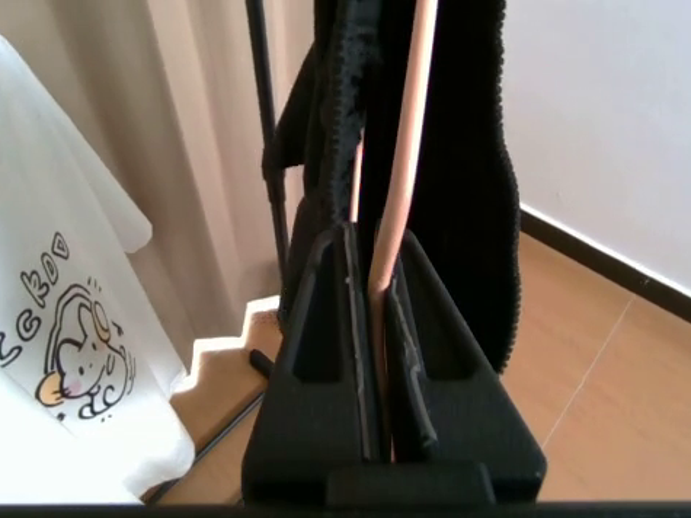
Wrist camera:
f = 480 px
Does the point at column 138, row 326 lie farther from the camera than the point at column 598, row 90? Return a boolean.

false

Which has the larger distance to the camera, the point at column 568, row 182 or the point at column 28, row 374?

the point at column 568, row 182

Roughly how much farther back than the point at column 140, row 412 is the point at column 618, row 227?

2.4 ft

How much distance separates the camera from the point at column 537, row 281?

5.1 ft

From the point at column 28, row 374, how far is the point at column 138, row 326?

1.0 ft

